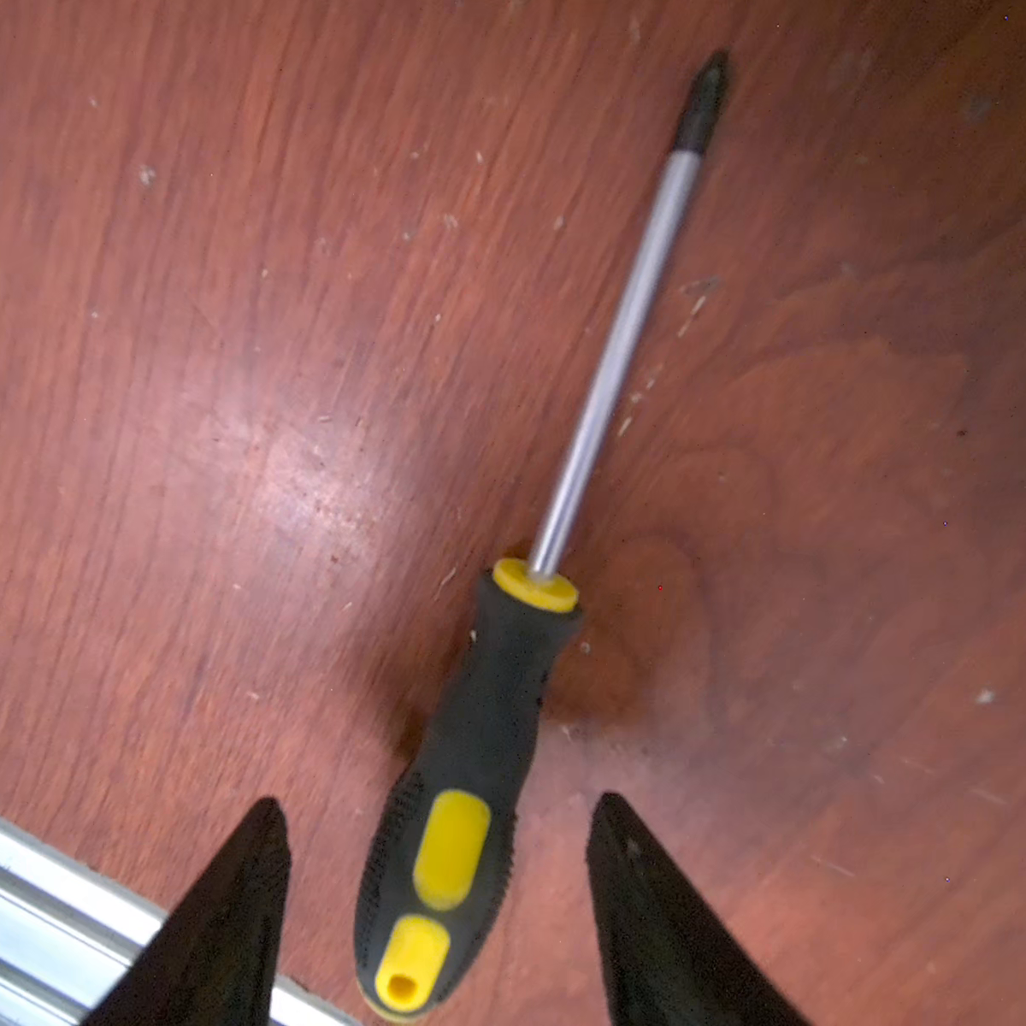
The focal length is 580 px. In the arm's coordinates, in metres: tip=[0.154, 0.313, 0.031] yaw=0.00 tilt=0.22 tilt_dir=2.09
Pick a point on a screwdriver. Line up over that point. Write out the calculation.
Screwdriver: at (439, 849)
Where the gripper would land: (455, 836)
Error right in the picture ≈ -0.002 m
Error up in the picture ≈ 0.001 m
Picture right, in the arm's axes = (cos(yaw), sin(yaw)) = (cos(0.00), sin(0.00)) = (1.000, 0.000)
Picture up, in the arm's axes = (-sin(yaw), cos(yaw)) = (0.000, 1.000)
Move = error right × picture right + error up × picture up = -0.002 × (1.000, 0.000) + 0.001 × (0.000, 1.000) = (-0.002, 0.001) m
Goal = tip + move = (0.154, 0.313) + (-0.002, 0.001) = (0.152, 0.314) m
Length of the move = √((-0.002)² + 0.001²) = 0.002 m
Lined up already (within 0.02 m)? 0.002 < 0.02, so yes
